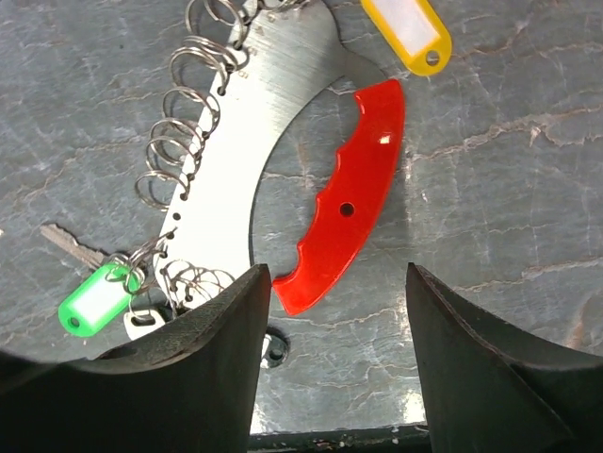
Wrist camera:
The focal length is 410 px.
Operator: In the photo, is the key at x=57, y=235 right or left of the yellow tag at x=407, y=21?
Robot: left
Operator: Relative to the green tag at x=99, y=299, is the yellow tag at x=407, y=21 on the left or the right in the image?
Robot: right
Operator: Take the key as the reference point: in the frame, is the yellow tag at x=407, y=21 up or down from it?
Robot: up
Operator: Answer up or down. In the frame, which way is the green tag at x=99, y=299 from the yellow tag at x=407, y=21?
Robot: down
